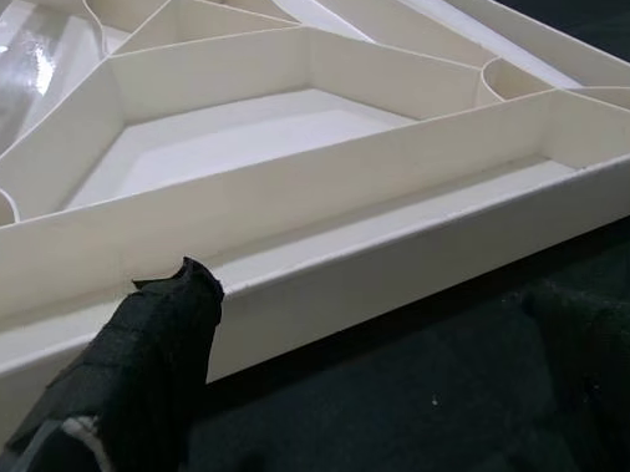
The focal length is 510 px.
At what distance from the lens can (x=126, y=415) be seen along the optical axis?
6.3 centimetres

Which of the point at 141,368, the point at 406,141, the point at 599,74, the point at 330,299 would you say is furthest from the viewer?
the point at 599,74

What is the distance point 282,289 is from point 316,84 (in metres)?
0.171

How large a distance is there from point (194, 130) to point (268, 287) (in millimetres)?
140

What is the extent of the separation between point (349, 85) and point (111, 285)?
0.158m

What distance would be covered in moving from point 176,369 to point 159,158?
0.547 ft

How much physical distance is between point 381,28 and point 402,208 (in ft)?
0.551

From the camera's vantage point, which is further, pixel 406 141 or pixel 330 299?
pixel 406 141

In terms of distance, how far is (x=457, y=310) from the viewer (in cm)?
16.6

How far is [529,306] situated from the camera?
0.335 ft

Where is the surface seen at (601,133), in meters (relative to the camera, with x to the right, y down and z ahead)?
(0.118, -0.042, 0.199)

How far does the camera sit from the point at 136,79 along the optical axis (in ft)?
0.783

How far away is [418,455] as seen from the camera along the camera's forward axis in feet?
0.424

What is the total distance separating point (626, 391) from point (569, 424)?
20mm

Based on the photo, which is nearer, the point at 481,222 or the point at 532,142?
the point at 481,222

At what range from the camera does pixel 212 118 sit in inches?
9.93

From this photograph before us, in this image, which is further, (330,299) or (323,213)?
(323,213)

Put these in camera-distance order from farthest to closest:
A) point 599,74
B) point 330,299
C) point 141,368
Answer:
1. point 599,74
2. point 330,299
3. point 141,368

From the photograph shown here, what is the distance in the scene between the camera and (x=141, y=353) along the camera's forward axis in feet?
0.226

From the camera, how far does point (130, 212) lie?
154 mm

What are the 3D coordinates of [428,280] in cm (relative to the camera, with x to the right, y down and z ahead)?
(3.6, 1.4, 15.9)

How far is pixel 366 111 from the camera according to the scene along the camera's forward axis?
256 mm

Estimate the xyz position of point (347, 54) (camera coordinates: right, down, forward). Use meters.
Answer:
(0.017, -0.092, 0.255)
